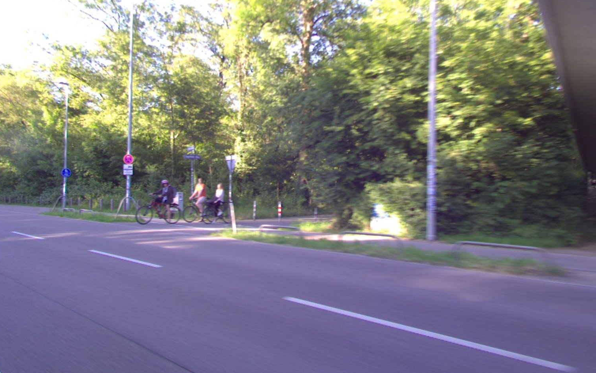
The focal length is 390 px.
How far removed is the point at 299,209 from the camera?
25170 millimetres

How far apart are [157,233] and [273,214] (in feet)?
33.8

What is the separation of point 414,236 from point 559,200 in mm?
4899

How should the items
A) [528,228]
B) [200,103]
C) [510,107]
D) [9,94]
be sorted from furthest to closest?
1. [9,94]
2. [200,103]
3. [510,107]
4. [528,228]

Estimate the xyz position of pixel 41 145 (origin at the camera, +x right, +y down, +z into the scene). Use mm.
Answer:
(-23174, -3609, 35639)

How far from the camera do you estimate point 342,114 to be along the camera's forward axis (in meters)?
15.3

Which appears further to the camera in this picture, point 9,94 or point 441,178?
point 9,94

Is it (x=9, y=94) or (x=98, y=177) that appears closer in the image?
(x=98, y=177)

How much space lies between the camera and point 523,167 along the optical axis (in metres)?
11.8

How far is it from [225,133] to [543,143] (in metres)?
23.6

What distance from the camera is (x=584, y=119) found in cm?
1618

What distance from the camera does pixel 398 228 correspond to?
12.3 m

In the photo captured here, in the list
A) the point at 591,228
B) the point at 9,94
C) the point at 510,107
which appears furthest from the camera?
the point at 9,94

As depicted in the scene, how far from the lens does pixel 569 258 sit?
305 inches

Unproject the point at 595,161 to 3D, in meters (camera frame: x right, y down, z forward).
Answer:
(18.99, -1.54, 25.11)

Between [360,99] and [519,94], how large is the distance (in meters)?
5.83

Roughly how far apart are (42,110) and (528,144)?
41.7 m

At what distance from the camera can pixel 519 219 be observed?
36.7 feet

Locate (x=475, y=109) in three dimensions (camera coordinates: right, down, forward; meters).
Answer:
(5.24, -2.21, 11.58)

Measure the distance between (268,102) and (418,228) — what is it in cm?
1566

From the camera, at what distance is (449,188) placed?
11.9m

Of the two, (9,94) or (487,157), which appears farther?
(9,94)

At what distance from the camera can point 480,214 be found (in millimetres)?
11343
